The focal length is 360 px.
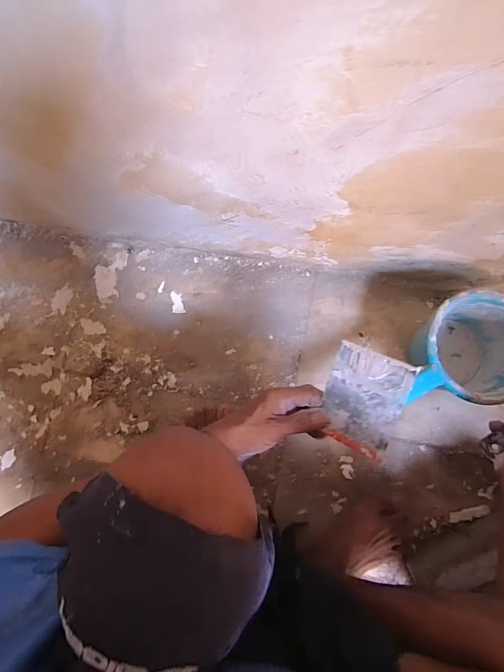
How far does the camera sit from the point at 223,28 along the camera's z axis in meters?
0.223

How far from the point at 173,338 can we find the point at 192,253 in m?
0.153

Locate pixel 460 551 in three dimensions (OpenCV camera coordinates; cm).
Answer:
(30.1, 31.3, 51.9)

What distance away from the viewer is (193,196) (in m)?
0.459

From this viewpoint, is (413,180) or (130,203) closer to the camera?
(413,180)

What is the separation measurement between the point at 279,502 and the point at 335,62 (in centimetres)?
55.6

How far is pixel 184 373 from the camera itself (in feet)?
2.013

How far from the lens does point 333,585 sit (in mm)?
368

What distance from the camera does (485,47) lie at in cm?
20.6

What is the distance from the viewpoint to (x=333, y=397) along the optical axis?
0.385 meters

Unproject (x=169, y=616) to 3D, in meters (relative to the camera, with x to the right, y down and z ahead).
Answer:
(-0.036, 0.122, 0.156)

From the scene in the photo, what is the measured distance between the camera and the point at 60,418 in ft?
2.039

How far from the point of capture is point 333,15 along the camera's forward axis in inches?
8.02

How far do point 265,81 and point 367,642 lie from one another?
1.455 ft

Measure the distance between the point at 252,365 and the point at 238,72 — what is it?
42.4cm

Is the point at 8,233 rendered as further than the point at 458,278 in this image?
Yes

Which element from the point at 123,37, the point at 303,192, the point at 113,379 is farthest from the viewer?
the point at 113,379

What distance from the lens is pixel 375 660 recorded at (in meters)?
0.282

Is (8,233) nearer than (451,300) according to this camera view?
No

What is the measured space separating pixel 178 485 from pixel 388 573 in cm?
53.5

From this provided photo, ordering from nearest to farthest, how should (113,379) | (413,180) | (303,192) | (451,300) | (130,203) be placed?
1. (413,180)
2. (303,192)
3. (451,300)
4. (130,203)
5. (113,379)

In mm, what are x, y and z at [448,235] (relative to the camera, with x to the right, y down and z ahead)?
(237, -121, 438)

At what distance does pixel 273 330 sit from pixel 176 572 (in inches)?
18.58
